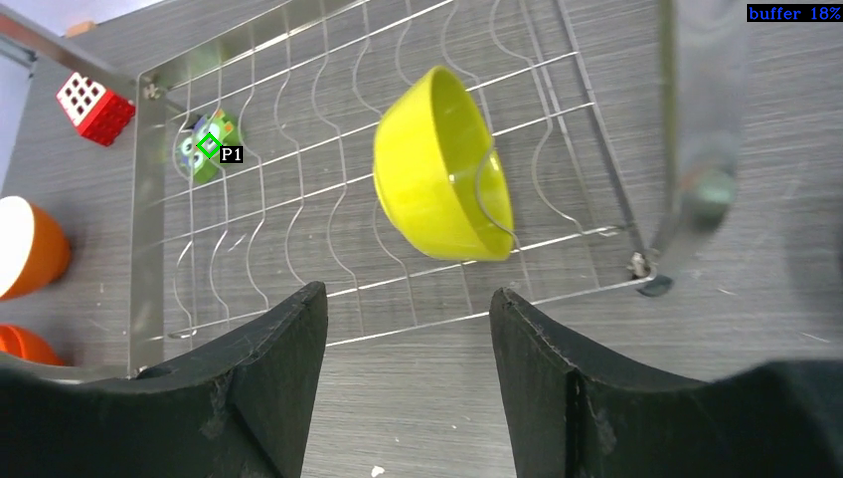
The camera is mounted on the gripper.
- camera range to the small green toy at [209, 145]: 43.1 cm
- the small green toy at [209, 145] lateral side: Left
